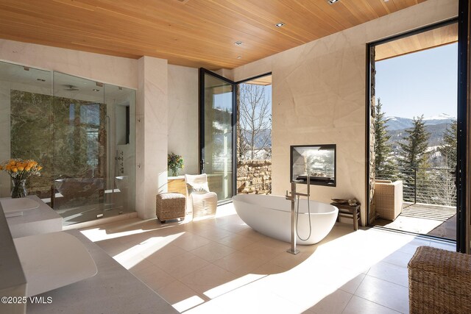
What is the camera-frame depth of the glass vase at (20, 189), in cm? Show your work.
Edges: (19, 179), (19, 198)
Actual size across the view ≈ 16.6 cm
Size in pixels = 198 - 179 = 19 px
Focal length ≈ 260 px
Depth = focal length * actual size / size in pixels = 260 * 16.6 / 19 = 227.2 cm
